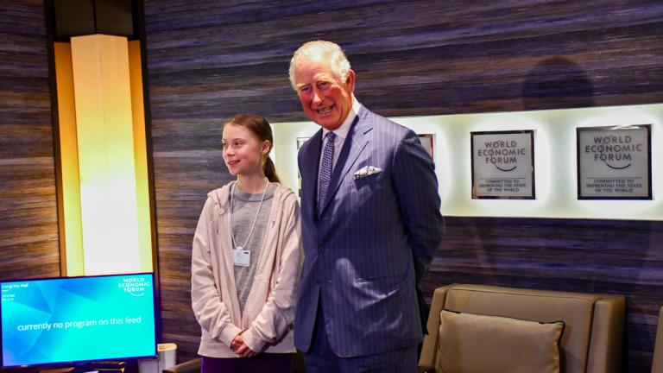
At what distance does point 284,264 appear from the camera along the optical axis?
3.20 meters

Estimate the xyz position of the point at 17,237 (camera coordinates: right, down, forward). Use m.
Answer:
(-1.81, 0.30, 4.54)

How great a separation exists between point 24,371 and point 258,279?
1784 mm

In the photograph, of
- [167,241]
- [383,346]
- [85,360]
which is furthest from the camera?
[167,241]

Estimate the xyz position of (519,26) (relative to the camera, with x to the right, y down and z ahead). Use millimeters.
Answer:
(864, -737, 3635)

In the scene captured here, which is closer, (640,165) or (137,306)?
(640,165)

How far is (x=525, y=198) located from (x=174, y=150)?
2.16 metres

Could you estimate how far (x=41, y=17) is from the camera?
4613mm

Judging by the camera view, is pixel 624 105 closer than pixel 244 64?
Yes

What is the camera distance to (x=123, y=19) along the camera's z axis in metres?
4.73

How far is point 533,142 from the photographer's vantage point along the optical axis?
3635 mm

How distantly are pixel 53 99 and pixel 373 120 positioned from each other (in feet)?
9.01

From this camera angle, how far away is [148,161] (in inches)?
191

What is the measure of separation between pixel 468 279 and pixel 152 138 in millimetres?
2160

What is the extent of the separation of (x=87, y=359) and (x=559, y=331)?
238 cm

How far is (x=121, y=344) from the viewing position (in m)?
4.13

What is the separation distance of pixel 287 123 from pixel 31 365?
1837 mm

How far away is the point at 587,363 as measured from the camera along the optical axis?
323 centimetres

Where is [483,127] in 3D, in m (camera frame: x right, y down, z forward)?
(0.73, -0.28, 3.76)

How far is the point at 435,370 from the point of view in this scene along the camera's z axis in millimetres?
3564

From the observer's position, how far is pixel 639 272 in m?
3.43

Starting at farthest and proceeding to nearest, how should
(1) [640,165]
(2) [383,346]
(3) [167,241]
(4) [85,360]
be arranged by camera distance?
(3) [167,241] > (4) [85,360] > (1) [640,165] > (2) [383,346]

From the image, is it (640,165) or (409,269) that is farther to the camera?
(640,165)
